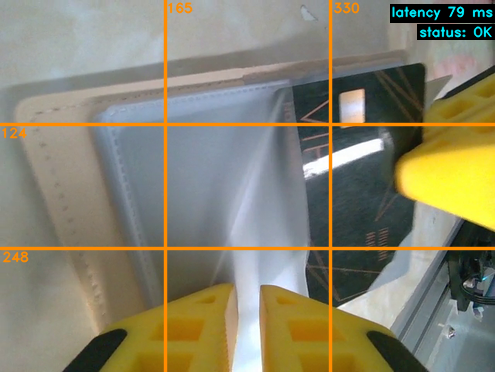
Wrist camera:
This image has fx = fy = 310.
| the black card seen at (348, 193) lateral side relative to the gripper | Right. |
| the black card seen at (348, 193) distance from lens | 0.106 meters. |
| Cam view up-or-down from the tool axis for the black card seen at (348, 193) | Up. |
